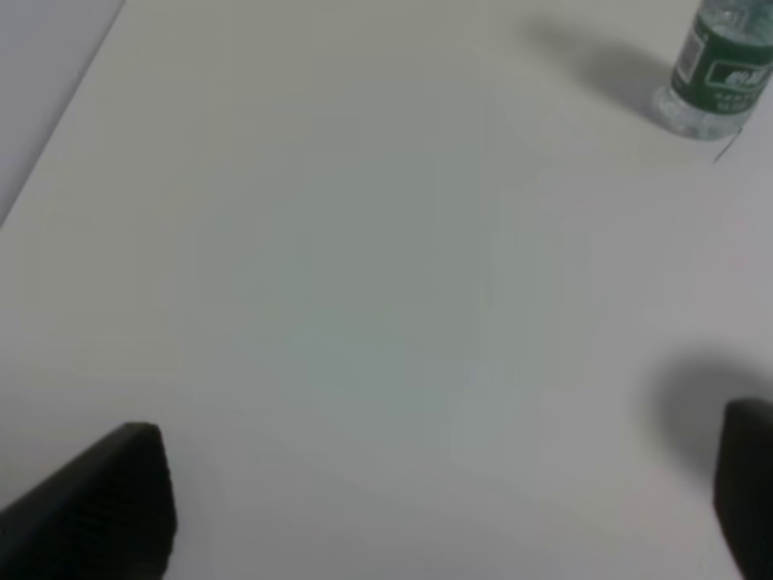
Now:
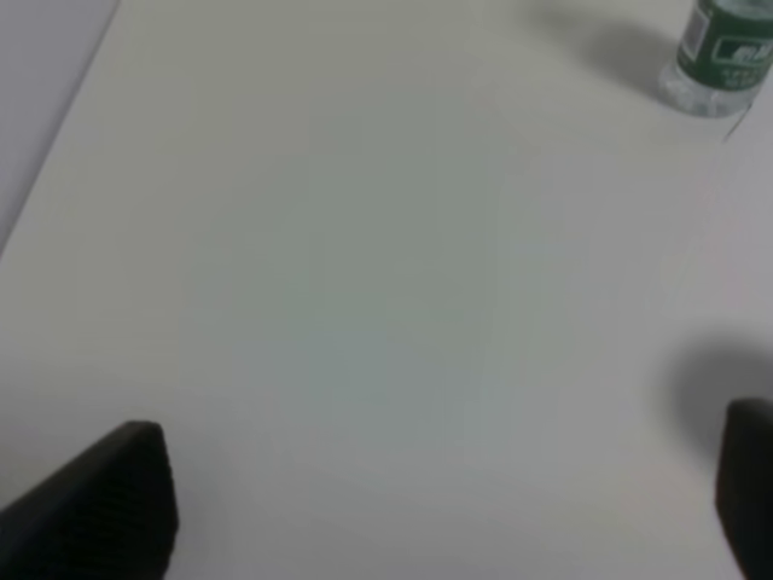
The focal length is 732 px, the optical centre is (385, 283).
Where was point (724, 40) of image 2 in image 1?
[717, 64]
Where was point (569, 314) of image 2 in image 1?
[559, 323]
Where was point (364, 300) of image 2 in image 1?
[358, 301]
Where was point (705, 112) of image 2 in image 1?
[697, 135]
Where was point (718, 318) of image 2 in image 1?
[703, 333]
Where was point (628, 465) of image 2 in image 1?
[612, 472]
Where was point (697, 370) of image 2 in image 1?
[682, 382]
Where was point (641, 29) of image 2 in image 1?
[637, 52]
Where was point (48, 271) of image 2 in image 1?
[44, 259]
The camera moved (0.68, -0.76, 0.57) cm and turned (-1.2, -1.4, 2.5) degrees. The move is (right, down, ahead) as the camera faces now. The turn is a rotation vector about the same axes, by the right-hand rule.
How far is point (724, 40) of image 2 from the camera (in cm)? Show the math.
In image 1: (717, 64)
Lens distortion: small
Corrected for the turn = (717, 64) rotated by (1.2, 1.4, -2.5) degrees = (731, 30)
Parallax in y = 30 - 40 = -10 px
Pixels from centre = 30 - 283 = -253 px
Depth = (focal length * move down - pixels from centre * move ahead) / parallax = (732 * (-0.76) - (-253) * 0.57) / (-10) = (-556.32 - (-144.21)) / (-10) = -412.11 / (-10) = 41.2 cm
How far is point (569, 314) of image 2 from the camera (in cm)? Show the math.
In image 1: (559, 323)
Lens distortion: small
Corrected for the turn = (559, 323) rotated by (1.2, 1.4, -2.5) degrees = (579, 300)
Parallax in y = 300 - 314 = -14 px
Pixels from centre = 300 - 283 = 17 px
Depth = (focal length * move down - pixels from centre * move ahead) / parallax = (732 * (-0.76) - 17 * 0.57) / (-14) = (-556.32 - 9.69) / (-14) = -566.01 / (-14) = 40.4 cm
